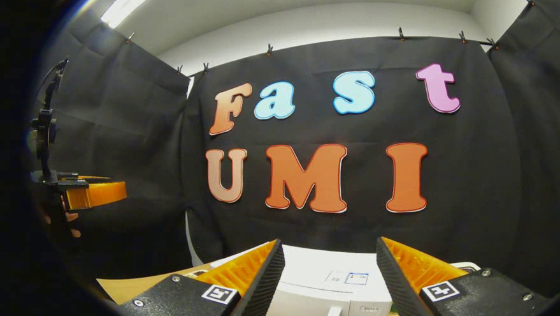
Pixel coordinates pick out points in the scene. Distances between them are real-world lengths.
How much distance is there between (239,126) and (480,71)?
1.256 meters

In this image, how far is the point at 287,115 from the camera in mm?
899

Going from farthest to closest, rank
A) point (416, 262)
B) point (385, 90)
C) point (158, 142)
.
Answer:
point (158, 142) → point (385, 90) → point (416, 262)

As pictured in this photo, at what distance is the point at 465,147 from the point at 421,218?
0.363 metres

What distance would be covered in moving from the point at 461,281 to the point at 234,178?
3.194ft

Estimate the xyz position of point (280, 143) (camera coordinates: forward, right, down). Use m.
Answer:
(0.887, -0.001, -0.072)

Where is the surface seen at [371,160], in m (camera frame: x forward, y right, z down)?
(0.699, 0.336, 0.013)

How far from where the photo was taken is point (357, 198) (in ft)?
2.308

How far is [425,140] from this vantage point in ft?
2.009

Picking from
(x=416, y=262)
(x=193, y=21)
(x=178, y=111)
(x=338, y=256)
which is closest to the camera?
(x=416, y=262)

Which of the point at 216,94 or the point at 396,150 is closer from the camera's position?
the point at 396,150

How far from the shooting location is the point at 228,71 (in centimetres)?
118.7

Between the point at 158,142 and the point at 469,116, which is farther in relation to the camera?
the point at 158,142

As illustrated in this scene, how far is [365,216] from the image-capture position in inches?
26.84

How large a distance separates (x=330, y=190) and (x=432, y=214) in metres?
0.413

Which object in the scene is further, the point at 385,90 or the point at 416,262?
the point at 385,90

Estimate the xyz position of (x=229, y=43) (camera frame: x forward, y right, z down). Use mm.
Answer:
(1649, -572, -1231)

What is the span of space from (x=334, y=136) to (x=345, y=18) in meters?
1.436

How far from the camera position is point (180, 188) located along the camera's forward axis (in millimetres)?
1155

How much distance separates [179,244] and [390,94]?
141.1cm

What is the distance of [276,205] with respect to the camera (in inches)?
33.45

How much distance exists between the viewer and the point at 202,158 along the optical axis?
44.34 inches

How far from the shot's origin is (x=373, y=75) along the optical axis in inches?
29.58
